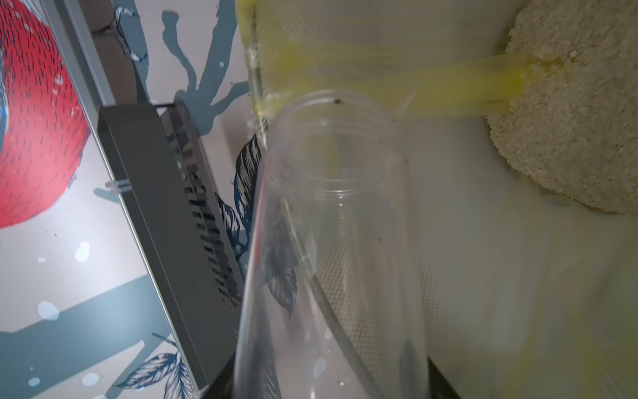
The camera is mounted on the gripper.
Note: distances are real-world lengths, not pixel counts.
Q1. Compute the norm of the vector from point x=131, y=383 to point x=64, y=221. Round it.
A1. ~9 in

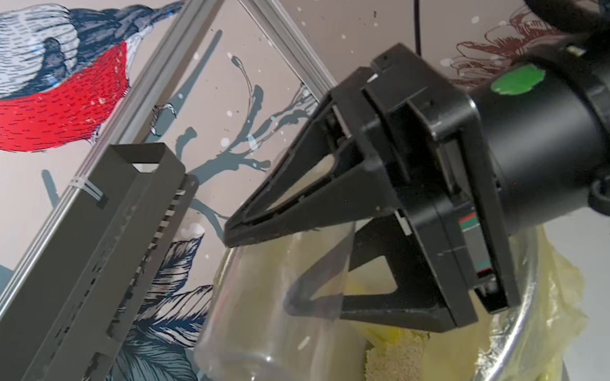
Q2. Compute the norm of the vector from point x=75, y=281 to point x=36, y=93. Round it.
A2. ~9 in

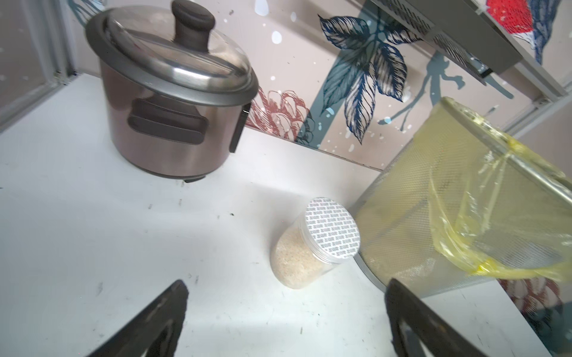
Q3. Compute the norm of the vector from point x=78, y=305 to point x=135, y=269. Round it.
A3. ~2 in

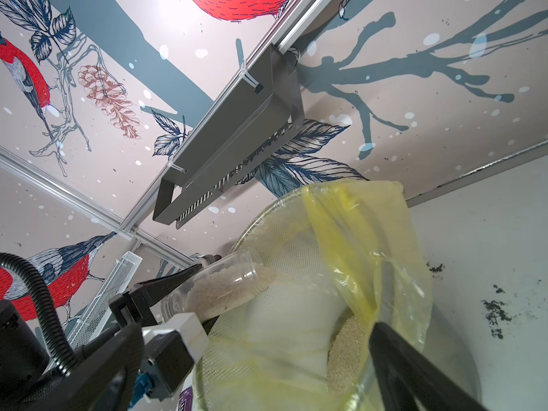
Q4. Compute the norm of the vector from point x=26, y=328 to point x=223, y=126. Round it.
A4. ~15 in

